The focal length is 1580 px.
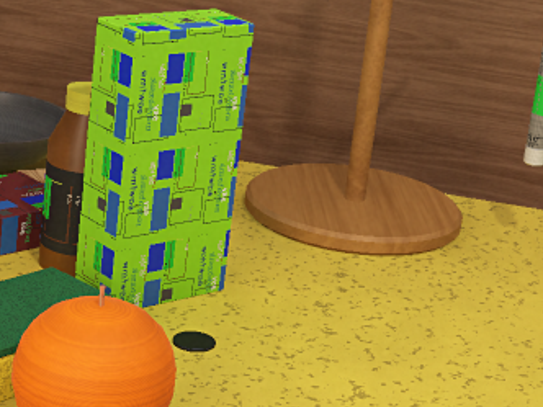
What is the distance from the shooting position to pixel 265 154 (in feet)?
4.585

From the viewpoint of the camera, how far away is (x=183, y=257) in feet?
3.192

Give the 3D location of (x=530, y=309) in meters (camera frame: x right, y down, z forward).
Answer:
(0.169, 0.069, 1.033)

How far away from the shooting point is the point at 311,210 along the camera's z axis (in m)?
1.123

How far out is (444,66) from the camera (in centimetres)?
134.6

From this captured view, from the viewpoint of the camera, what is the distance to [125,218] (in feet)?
3.056

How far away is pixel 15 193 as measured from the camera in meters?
1.050

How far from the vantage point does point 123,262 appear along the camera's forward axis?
94.2 centimetres

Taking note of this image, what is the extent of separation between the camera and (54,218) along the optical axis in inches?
38.88

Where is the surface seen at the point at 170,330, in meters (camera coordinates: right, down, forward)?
(-0.059, 0.075, 0.939)

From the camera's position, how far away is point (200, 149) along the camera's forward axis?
952 millimetres
